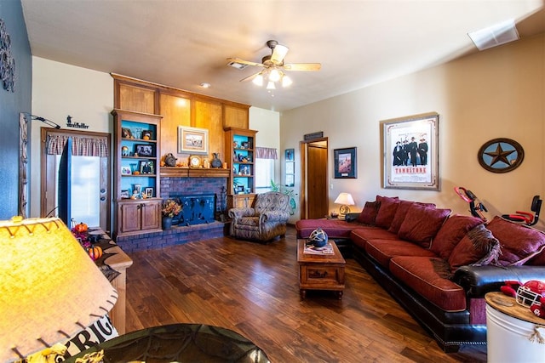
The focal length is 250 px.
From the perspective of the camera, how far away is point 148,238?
4641 mm

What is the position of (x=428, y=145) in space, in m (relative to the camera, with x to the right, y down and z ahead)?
(2.60, -0.59, 4.17)

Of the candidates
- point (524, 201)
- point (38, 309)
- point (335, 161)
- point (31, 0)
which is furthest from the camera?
point (335, 161)

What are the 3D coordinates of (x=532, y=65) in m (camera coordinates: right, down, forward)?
(3.33, -1.48, 3.21)

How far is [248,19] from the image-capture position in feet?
9.43

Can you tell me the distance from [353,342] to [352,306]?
574 mm

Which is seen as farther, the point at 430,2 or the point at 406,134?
the point at 406,134

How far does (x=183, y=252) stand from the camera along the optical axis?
4.39m

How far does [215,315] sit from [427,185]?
3.83 m

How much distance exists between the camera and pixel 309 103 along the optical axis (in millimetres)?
6254

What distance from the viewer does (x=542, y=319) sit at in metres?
1.42

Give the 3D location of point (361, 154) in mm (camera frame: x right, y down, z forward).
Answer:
(1843, -564, 5191)

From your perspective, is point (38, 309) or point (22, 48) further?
point (22, 48)

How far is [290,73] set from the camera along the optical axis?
440 cm

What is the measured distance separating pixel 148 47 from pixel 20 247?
385 cm

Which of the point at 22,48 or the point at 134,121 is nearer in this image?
the point at 22,48

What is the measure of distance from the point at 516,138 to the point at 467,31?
1.55 metres

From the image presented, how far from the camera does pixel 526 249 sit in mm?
2002

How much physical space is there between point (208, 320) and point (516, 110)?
456 centimetres

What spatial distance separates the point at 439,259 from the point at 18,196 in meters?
4.33

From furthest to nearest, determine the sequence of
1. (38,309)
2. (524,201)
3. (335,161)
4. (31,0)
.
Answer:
1. (335,161)
2. (524,201)
3. (31,0)
4. (38,309)

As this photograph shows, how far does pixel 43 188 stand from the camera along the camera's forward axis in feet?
13.0

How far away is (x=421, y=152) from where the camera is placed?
4266 mm
